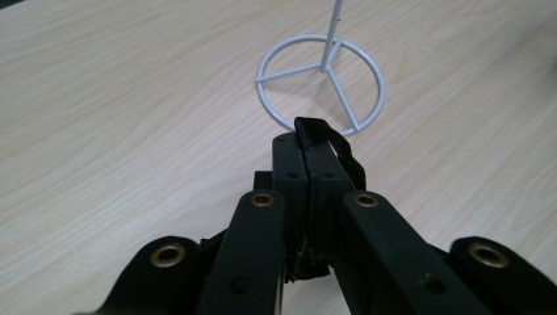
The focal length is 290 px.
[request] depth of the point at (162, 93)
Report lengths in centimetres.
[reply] Somewhere near 29.9 cm.
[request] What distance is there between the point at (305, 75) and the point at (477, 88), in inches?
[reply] approx 7.8 in
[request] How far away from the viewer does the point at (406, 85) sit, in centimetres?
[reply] The point at (406, 85) sits about 32.1 cm away.
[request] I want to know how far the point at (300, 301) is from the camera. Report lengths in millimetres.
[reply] I'd say 224 mm.
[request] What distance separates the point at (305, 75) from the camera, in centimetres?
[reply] It's about 31.8 cm away.
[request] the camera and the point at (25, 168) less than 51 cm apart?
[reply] yes
